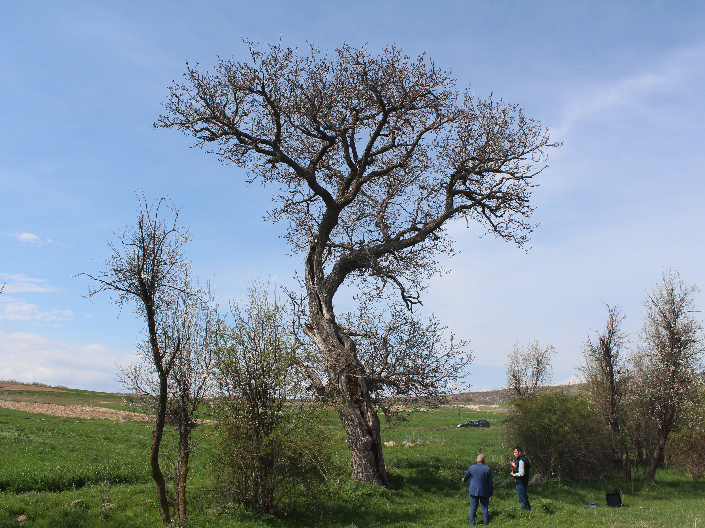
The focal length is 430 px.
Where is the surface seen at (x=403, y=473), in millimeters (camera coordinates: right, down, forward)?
(1538, 6317, 12972)

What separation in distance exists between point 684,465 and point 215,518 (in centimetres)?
2215

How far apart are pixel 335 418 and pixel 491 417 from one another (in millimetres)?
69766

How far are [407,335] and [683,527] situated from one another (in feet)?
24.5

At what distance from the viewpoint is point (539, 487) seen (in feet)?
46.9

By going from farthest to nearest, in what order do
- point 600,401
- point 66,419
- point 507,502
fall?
point 66,419 → point 600,401 → point 507,502

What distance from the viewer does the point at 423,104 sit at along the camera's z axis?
45.2 feet

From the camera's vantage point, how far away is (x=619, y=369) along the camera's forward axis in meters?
17.4

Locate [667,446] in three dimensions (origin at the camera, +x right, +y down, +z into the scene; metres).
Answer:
(15.17, 8.78, 20.41)

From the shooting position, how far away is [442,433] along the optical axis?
3924 centimetres

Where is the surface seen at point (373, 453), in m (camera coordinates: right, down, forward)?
(0.55, 5.02, 11.42)

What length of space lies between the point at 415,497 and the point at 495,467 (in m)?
5.52

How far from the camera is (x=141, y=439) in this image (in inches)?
972

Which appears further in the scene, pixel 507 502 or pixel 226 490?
pixel 507 502

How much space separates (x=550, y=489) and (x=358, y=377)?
7.88 metres

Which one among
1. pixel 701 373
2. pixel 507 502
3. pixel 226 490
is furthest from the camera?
pixel 701 373

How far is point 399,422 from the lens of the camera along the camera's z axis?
1216 cm

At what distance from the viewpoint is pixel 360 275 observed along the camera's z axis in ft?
47.8

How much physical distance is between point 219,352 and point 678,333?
19.8 metres

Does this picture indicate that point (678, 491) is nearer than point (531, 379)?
Yes

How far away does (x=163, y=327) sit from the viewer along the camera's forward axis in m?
8.60

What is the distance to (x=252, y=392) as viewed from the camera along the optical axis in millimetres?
8549

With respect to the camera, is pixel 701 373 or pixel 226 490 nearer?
pixel 226 490
